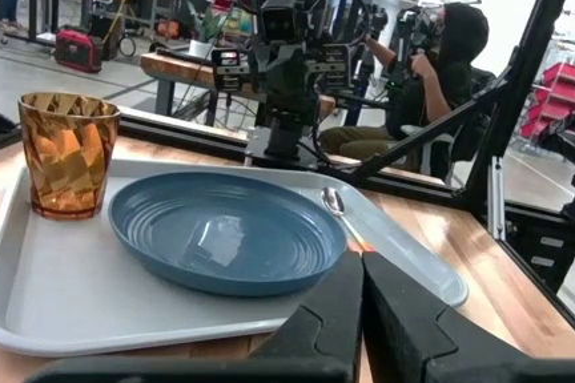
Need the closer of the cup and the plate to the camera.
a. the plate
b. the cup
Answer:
b
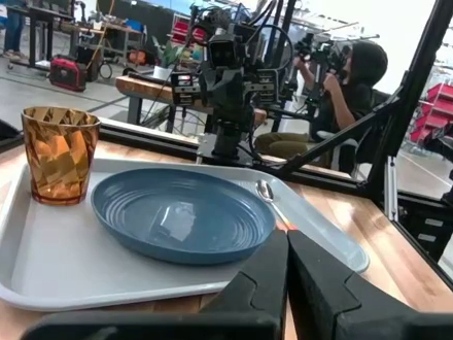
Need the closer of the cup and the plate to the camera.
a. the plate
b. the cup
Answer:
b
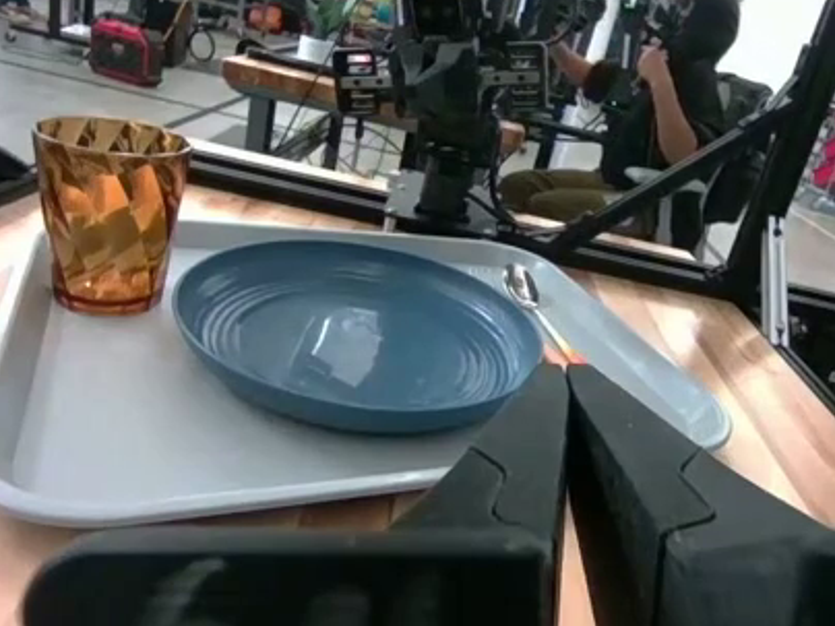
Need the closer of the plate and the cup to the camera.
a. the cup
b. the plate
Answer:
a
